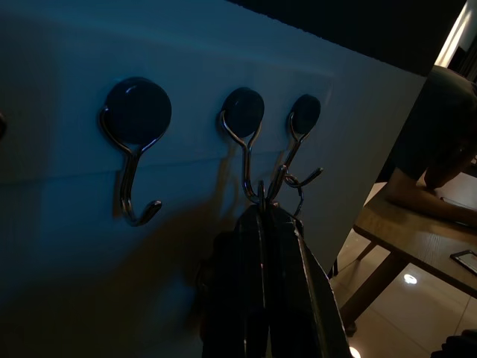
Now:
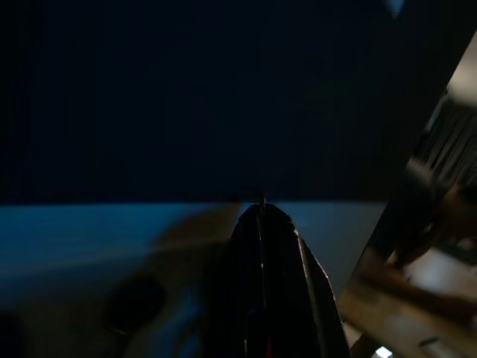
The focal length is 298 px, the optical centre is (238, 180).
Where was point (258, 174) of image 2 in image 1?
out of view
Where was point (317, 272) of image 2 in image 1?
on the gripper
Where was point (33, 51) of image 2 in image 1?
out of view
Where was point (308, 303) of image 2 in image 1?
on the gripper
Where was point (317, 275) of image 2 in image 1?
on the gripper
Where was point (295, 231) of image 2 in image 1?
on the gripper
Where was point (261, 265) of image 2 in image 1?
on the gripper
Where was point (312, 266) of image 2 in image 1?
on the gripper
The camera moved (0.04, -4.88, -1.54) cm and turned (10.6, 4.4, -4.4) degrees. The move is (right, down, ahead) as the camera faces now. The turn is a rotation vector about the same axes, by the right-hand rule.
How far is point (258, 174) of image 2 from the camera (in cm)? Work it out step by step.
Match in image 1: out of view, so can't triangulate
Depth: about 10.9 cm
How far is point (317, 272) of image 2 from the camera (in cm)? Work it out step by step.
Match in image 1: it moves with the camera, so can't triangulate
Depth: about 7.6 cm
